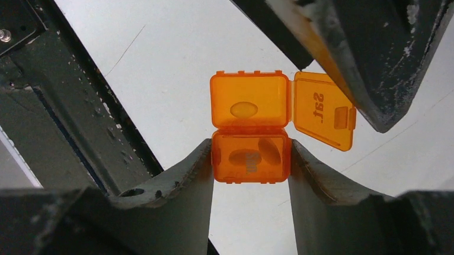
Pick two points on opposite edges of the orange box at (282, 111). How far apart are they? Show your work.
Real size ≈ 5.5 cm
Edge pixels: (282, 73), (282, 180)
Size in the image = 180 - 73 = 107 px
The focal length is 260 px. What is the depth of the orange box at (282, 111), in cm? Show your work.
Distance from the camera = focal length · real size / size in the image = 260 · 5.5 / 107 = 13.4 cm
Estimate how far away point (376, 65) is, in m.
0.066
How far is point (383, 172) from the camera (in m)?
0.298
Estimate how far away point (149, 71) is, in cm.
28.9
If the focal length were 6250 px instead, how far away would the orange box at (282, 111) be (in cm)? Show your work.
Distance from the camera = focal length · real size / size in the image = 6250 · 5.5 / 107 = 321.3 cm
